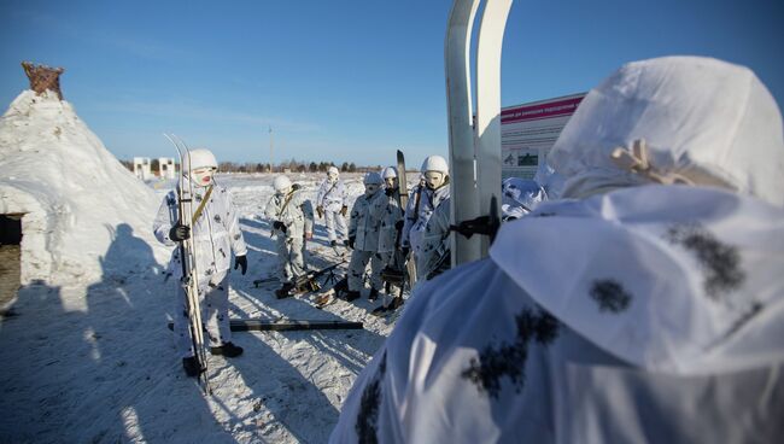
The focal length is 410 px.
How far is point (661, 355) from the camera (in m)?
0.868
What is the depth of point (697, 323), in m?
0.853
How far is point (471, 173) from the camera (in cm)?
152.6
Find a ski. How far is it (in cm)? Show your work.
Location: (191, 264)
Opposite edges: (176, 136), (205, 392)
Apparent span = √((205 - 176)² + (392 - 136)²) = 258 px
Physical span ≈ 188.5 cm
Distance from the camera = focal length × physical span / apparent span = 410 × 188.5 / 258 = 299.6 cm
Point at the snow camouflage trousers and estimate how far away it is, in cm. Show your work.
Location: (209, 314)
Opposite edges: (182, 356), (226, 273)
Apparent span = √((226 - 182)² + (356 - 273)²) = 94 px
Physical span ≈ 78.8 cm
Distance from the camera = focal length × physical span / apparent span = 410 × 78.8 / 94 = 343.7 cm
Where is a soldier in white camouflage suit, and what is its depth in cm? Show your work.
Location: (209, 256)
Opposite edges: (197, 374), (199, 150)
Apparent span = √((199 - 197)² + (374 - 150)²) = 224 px
Physical span ≈ 179.7 cm
Distance from the camera = focal length × physical span / apparent span = 410 × 179.7 / 224 = 328.9 cm
